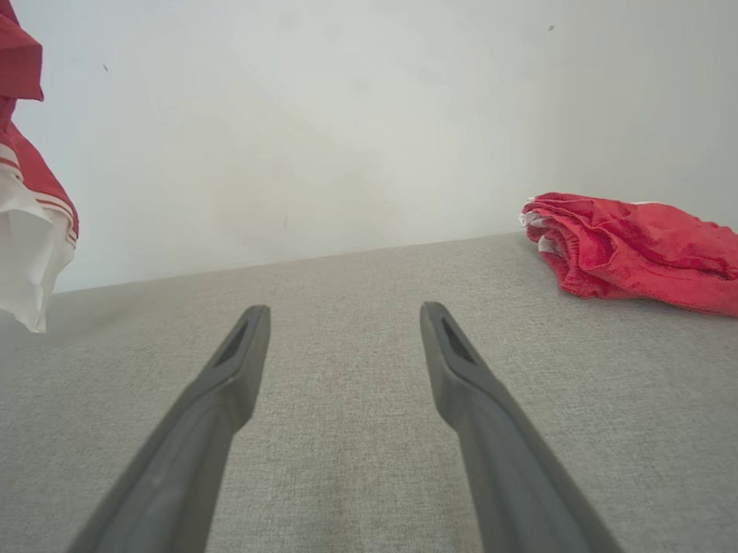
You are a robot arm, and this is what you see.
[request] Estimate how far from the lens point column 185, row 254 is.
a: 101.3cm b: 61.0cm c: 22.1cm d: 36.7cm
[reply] b: 61.0cm
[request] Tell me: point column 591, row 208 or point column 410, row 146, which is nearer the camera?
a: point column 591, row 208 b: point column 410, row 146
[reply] a: point column 591, row 208
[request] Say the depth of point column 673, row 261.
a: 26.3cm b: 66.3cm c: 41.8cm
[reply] a: 26.3cm
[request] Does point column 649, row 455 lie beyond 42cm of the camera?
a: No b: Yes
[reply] a: No
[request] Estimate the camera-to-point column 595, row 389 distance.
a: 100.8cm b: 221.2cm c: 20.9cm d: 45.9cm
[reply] c: 20.9cm
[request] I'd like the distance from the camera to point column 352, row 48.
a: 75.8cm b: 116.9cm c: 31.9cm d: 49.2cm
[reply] d: 49.2cm
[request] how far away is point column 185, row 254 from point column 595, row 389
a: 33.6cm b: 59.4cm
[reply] b: 59.4cm
